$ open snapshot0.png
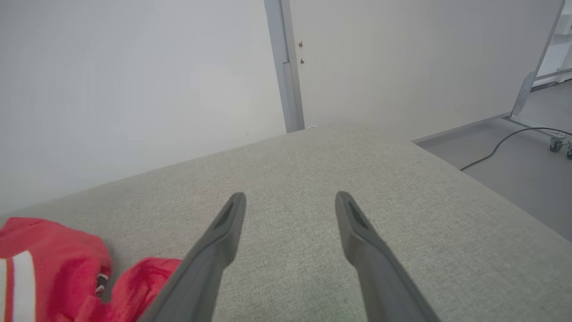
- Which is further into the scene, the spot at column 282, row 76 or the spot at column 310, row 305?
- The spot at column 282, row 76
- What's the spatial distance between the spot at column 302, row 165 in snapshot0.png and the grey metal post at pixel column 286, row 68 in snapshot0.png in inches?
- ~12.9 inches
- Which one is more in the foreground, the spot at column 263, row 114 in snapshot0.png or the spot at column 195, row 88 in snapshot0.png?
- The spot at column 195, row 88 in snapshot0.png
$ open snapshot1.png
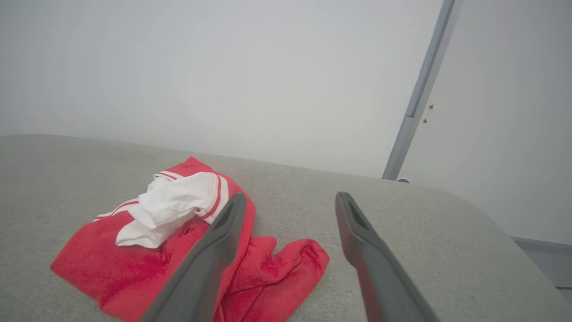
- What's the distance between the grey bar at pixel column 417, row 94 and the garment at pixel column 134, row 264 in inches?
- ~24.4 inches
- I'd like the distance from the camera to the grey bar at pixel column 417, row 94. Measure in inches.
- ~20.9 inches
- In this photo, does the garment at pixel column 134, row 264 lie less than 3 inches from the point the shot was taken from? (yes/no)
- No
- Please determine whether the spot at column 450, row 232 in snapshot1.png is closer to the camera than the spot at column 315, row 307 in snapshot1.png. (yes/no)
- No
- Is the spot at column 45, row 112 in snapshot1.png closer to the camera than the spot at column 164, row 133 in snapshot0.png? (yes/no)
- No
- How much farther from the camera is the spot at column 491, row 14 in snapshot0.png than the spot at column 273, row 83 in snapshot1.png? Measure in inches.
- 5.3 inches
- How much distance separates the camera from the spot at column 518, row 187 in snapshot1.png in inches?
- ~24.1 inches
